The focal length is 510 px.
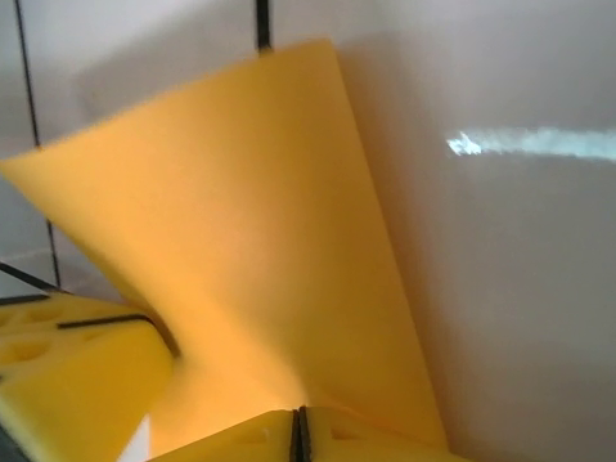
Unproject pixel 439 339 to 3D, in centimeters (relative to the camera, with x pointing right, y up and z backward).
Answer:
(2.0, -1.7, -7.9)

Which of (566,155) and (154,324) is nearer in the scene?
(566,155)

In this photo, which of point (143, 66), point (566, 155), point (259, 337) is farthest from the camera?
point (143, 66)

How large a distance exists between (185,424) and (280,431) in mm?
61

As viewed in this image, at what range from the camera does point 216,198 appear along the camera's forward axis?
0.08m

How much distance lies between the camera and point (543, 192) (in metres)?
0.07

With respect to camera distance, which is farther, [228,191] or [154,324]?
[154,324]

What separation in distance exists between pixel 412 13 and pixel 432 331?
4.7 centimetres

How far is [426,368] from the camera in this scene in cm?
7.9

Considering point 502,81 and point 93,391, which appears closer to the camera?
point 502,81

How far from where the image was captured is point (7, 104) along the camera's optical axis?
16.5 cm

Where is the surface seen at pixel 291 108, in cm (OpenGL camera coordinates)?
(-0.2, 1.8, -7.4)

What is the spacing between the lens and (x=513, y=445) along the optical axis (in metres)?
0.07

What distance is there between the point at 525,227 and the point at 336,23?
1.64 inches

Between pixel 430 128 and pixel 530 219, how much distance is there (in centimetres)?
1.9

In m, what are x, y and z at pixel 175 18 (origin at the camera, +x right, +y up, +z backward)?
(-0.027, 0.043, -0.104)

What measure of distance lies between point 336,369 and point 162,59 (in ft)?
0.24

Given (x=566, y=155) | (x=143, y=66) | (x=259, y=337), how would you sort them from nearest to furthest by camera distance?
(x=566, y=155) → (x=259, y=337) → (x=143, y=66)

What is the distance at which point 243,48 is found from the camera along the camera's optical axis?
93 millimetres

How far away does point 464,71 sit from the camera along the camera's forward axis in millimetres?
69

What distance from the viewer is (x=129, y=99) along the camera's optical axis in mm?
119

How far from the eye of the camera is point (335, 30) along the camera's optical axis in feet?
0.26
